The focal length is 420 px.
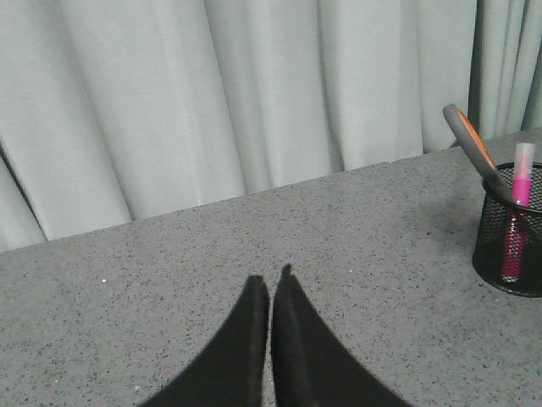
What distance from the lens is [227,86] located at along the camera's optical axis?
528 millimetres

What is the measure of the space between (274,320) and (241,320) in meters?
0.013

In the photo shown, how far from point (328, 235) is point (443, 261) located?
127 mm

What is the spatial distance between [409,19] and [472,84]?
193 millimetres

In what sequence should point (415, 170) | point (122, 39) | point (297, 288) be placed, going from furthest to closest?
point (415, 170) > point (122, 39) > point (297, 288)

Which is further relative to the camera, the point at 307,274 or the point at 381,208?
the point at 381,208

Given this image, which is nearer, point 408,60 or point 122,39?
point 122,39

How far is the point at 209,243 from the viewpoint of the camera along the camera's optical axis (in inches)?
19.67

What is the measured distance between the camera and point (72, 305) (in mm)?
432

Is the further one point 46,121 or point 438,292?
point 46,121

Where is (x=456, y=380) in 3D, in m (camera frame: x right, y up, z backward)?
(0.142, -0.148, -0.324)

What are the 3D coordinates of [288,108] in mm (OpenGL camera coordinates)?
(22, 102, -550)

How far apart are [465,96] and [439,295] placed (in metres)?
0.379

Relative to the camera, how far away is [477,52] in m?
0.626

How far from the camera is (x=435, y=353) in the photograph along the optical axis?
1.135ft

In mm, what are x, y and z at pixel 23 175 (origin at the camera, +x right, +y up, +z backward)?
(-287, 13, -488)

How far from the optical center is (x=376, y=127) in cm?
59.6

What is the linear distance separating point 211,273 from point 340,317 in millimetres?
148

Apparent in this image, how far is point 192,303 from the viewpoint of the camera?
1.373ft

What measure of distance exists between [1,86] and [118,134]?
0.430 feet

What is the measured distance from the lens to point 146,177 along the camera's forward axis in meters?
0.558

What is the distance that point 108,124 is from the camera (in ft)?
1.697

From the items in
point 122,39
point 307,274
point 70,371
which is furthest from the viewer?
point 122,39
